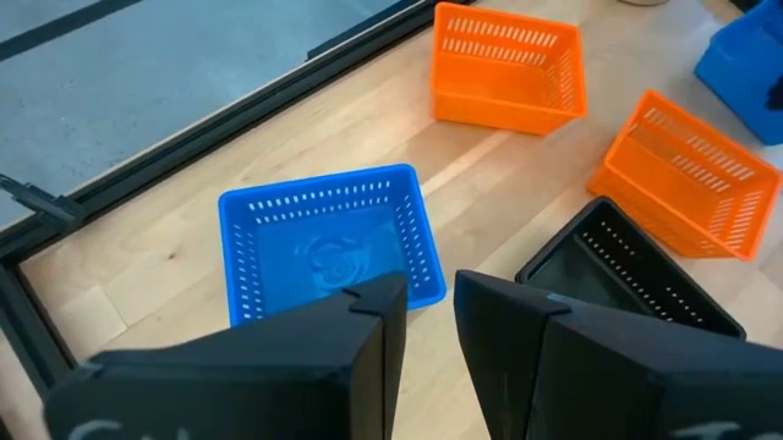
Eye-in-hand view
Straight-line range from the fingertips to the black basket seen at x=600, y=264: 34 centimeters.
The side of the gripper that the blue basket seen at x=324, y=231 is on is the left.
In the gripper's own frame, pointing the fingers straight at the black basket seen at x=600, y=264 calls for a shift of 19 centimeters right and 12 centimeters down.
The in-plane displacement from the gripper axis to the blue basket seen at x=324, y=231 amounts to 8 centimeters left and 8 centimeters down.
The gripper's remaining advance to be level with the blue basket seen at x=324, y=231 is 25 centimeters.
